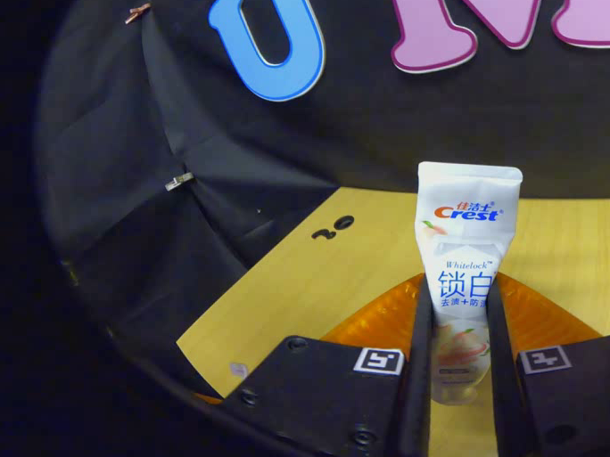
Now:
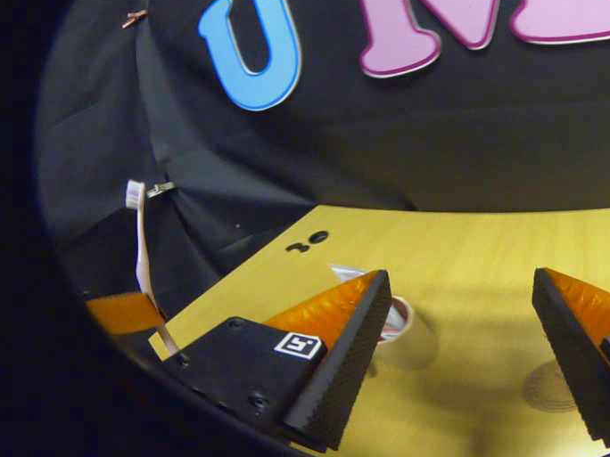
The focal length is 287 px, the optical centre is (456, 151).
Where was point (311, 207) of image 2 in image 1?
[333, 189]
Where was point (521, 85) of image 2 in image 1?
[557, 85]
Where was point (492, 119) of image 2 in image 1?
[526, 116]
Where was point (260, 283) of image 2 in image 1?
[290, 274]
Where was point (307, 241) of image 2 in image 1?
[332, 227]
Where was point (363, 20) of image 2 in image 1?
[393, 13]
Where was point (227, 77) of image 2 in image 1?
[244, 69]
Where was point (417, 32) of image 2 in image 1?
[453, 28]
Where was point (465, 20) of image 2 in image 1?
[504, 19]
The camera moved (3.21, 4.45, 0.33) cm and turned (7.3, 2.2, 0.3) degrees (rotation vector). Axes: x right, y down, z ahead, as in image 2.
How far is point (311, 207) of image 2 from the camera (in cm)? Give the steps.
Match in image 1: (333, 189)
Lens distortion: too large to triangulate
Depth ≈ 69.5 cm
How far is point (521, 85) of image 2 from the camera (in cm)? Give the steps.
Match in image 1: (557, 85)
Lens distortion: too large to triangulate
Depth ≈ 35.5 cm
